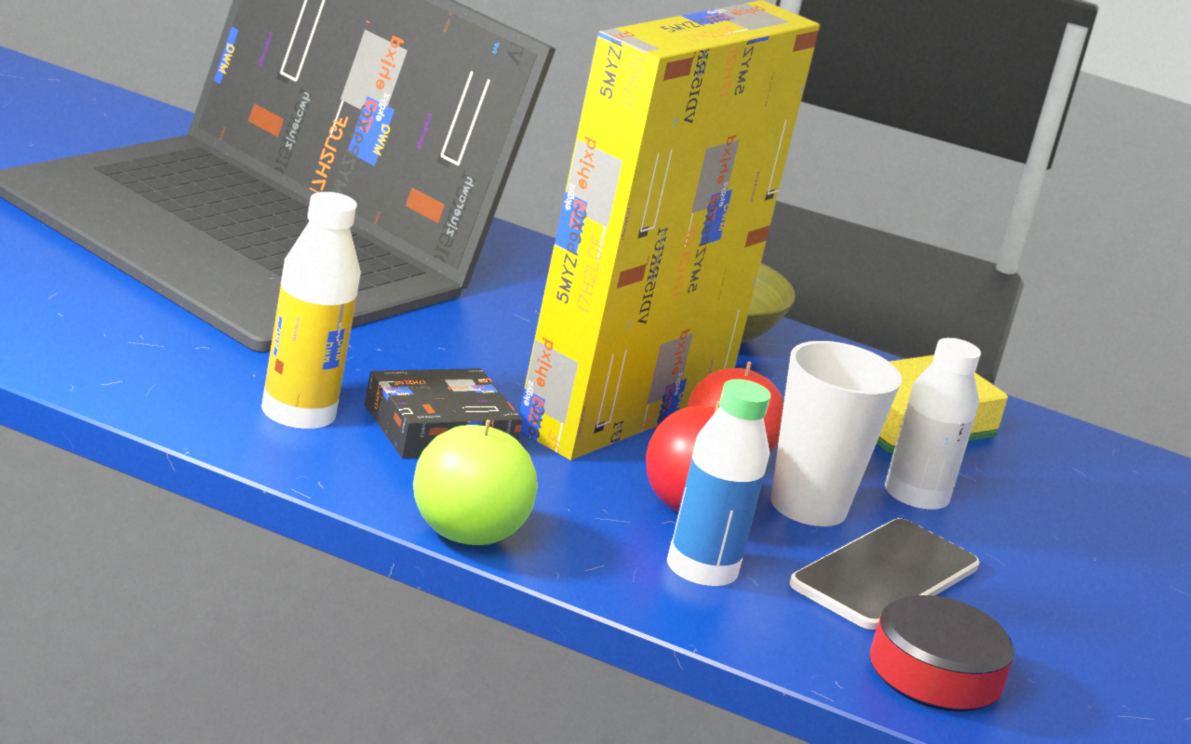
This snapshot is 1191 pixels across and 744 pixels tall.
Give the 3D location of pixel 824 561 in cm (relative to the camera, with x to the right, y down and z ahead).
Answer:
(15.1, 12.5, 163.3)

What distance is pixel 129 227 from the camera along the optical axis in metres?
1.880

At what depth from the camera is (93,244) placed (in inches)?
72.72

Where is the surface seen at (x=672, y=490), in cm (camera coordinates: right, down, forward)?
(5.1, 7.8, 163.8)

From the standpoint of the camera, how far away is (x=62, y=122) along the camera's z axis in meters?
2.072

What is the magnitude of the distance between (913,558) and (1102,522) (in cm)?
19.8

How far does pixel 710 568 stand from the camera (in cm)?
158.5

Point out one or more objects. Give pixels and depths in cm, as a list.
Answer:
- box (435, 405): 167.8 cm
- phone (883, 571): 163.6 cm

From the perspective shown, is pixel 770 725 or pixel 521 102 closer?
pixel 770 725

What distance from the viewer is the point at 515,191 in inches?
181.35

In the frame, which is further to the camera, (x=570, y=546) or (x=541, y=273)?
(x=541, y=273)

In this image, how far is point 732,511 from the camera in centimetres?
156.7

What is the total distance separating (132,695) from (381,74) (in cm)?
120.7

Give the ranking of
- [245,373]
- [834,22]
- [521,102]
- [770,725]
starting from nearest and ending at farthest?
[770,725] < [245,373] < [521,102] < [834,22]

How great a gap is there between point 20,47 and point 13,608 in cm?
199.0

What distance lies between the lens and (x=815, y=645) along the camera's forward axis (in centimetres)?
154.9

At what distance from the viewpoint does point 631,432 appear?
175.6 cm

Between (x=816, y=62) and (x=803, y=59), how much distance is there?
1.702 m
